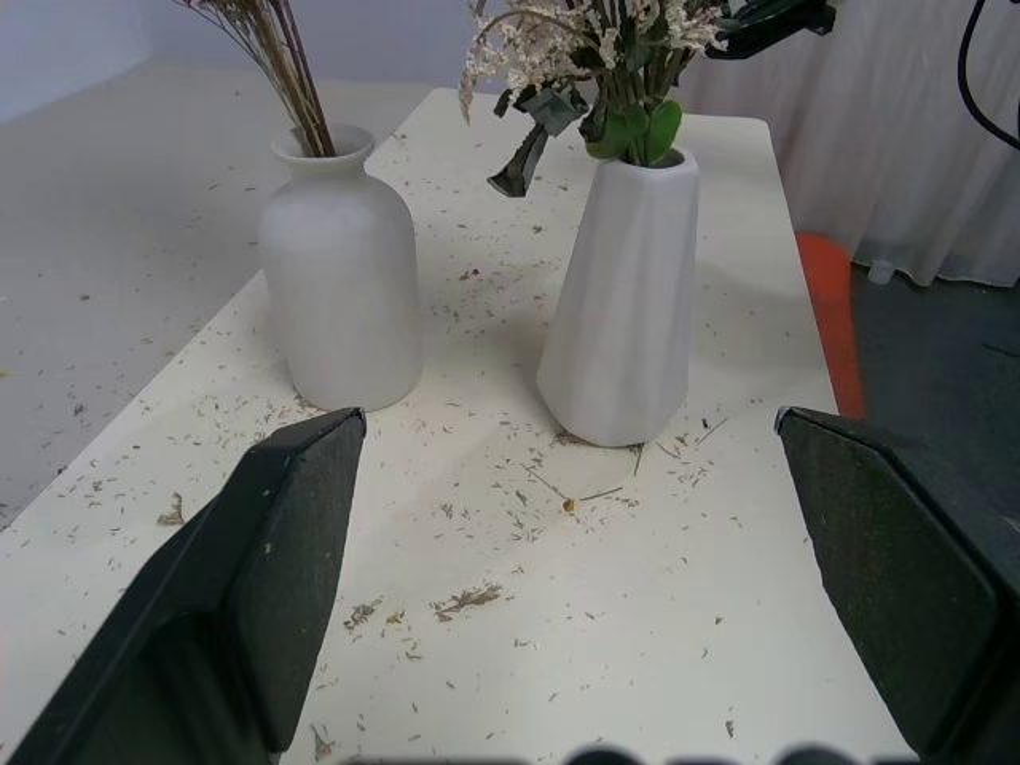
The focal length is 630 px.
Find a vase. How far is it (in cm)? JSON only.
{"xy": [335, 230], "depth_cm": 26.9}
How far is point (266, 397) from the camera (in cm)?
34.0
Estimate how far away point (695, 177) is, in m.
0.246
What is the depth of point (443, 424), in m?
0.329
